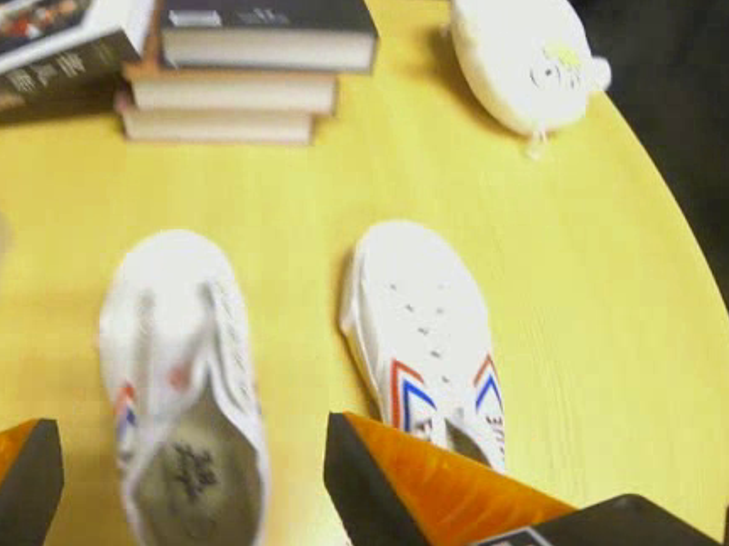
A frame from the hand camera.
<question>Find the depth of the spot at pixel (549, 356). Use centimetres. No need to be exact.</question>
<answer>38 cm</answer>
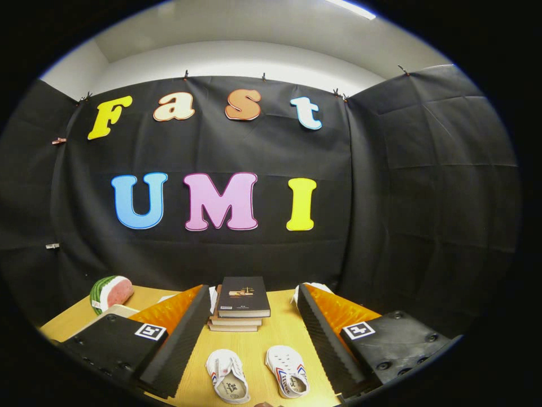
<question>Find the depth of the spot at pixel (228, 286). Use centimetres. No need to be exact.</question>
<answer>61 cm</answer>
